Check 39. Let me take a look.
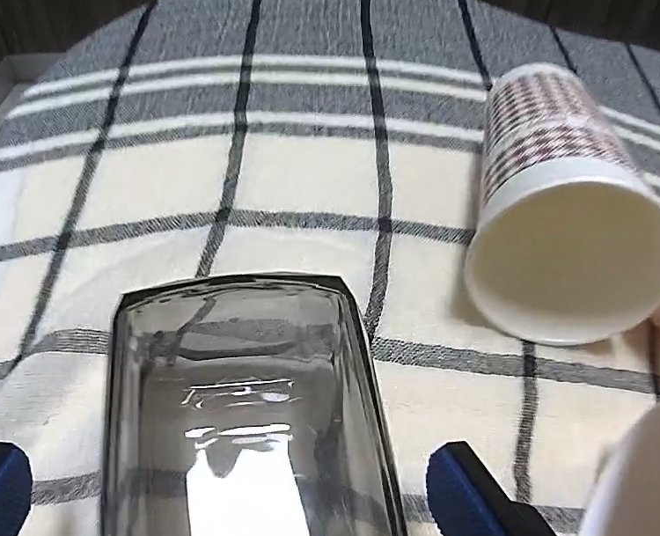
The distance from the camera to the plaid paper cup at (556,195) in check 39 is 14 cm.
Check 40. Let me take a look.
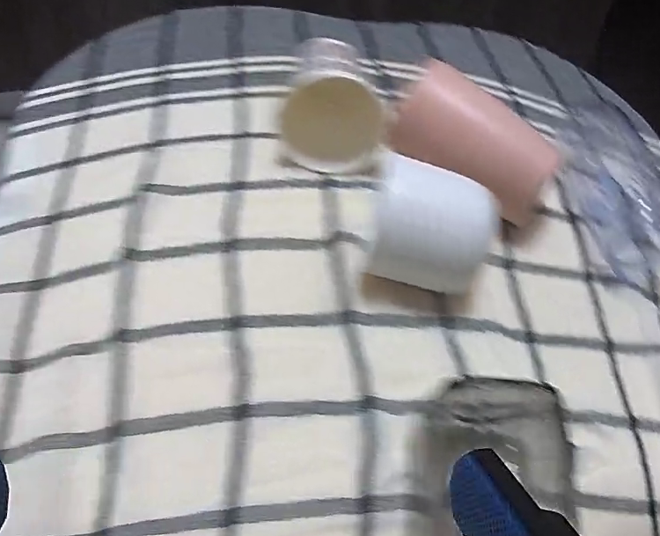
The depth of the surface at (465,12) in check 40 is 96 cm.
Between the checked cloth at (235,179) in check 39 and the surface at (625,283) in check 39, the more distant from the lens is the checked cloth at (235,179) in check 39.
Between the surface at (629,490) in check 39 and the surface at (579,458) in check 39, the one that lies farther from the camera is the surface at (579,458) in check 39.
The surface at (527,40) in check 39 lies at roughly 30 cm from the camera.
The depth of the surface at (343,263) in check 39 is 20 cm.
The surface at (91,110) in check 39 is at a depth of 23 cm.
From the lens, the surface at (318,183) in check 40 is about 36 cm away.
